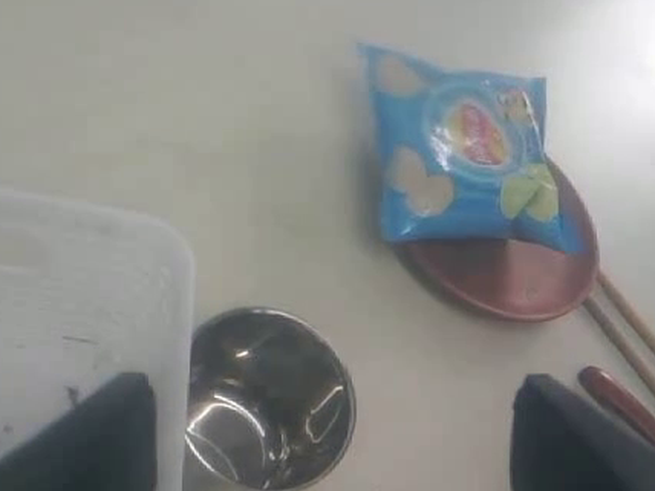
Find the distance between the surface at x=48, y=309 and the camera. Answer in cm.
32.8
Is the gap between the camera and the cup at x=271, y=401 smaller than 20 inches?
yes
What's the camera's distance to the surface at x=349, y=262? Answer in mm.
408
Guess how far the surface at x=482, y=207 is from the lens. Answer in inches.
15.9
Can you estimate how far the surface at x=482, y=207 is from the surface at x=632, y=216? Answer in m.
0.178
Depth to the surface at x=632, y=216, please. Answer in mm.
525
